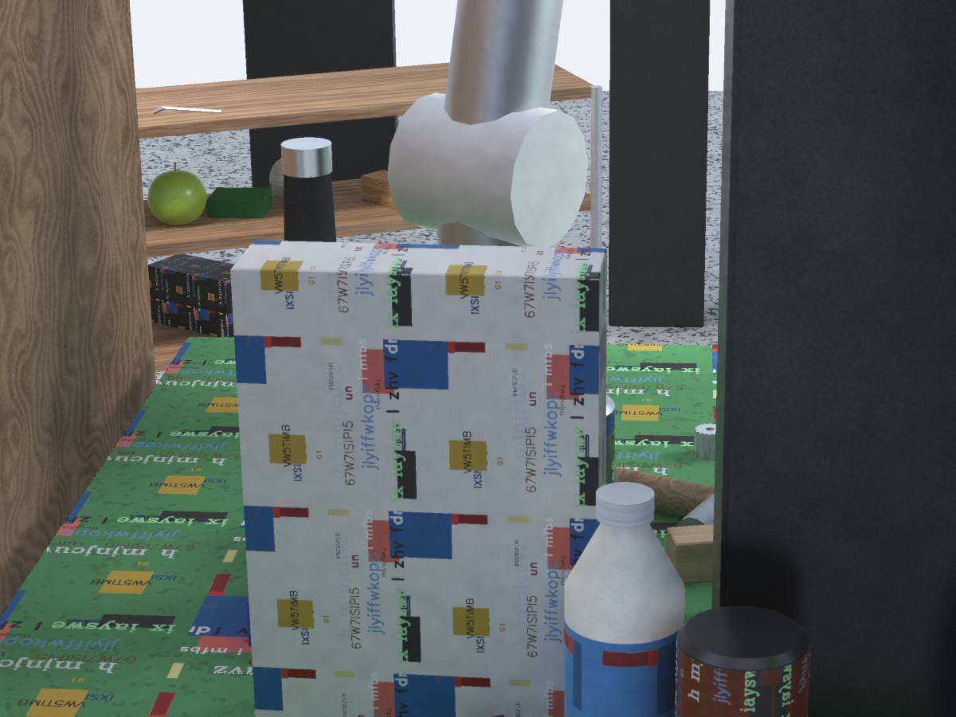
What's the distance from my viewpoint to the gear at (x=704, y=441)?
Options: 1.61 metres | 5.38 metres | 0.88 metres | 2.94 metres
1.61 metres
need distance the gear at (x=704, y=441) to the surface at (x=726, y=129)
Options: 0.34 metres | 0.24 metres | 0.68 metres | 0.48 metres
0.48 metres
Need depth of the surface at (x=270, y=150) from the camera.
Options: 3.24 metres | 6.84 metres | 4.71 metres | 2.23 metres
4.71 metres
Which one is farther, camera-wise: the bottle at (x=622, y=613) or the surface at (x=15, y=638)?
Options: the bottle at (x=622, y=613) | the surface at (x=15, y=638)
the surface at (x=15, y=638)
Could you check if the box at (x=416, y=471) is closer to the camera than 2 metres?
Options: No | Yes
Yes
